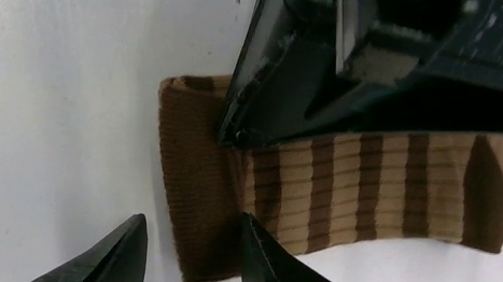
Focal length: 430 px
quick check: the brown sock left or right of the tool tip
Right, as far as I can tell.
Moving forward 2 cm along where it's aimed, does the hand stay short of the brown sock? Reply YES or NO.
YES
